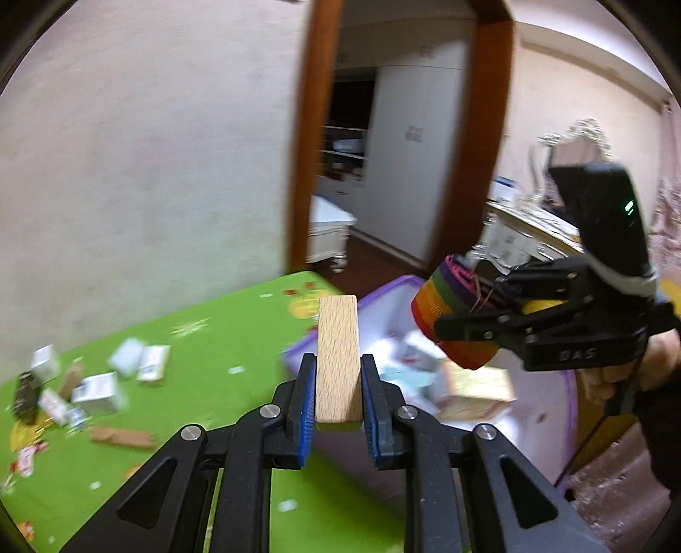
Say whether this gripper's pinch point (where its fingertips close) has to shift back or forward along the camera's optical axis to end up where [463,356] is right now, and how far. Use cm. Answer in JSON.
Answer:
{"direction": "forward", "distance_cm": 3.7}

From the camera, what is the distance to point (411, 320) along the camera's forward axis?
40.9 cm

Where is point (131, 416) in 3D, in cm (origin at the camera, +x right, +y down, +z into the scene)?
(-26.7, 16.1, 23.3)

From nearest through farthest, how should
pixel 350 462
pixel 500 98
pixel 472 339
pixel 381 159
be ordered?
pixel 472 339 < pixel 350 462 < pixel 500 98 < pixel 381 159

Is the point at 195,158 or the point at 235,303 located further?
the point at 235,303

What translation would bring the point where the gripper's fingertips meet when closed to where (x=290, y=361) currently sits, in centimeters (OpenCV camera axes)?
(-4.1, 2.7, 9.6)

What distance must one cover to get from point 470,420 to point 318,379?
0.290 m

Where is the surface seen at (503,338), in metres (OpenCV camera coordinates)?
(0.092, 0.026, 0.123)

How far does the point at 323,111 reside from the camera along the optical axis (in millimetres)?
406

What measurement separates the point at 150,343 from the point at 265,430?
393mm

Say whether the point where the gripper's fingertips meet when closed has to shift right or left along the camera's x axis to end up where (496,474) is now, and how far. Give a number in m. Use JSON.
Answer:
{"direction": "right", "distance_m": 0.041}

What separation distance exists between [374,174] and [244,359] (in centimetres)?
215.1

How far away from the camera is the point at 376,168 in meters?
2.091

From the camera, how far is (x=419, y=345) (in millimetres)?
362

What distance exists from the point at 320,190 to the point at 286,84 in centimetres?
247.4

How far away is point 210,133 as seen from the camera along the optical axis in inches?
12.50

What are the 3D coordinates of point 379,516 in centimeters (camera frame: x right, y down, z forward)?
(4.3, 23.3, 19.7)

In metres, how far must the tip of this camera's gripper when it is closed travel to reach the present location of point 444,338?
0.078

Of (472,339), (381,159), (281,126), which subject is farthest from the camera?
(381,159)

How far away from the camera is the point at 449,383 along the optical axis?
10.91 inches

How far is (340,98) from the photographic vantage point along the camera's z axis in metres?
2.183

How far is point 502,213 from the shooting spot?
1327 millimetres

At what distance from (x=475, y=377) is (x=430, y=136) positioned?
1.911m

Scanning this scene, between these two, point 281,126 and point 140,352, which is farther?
point 281,126

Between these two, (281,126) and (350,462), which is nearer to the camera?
(350,462)

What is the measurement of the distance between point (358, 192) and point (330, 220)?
1603 millimetres

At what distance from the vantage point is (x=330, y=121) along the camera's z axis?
241.6 centimetres
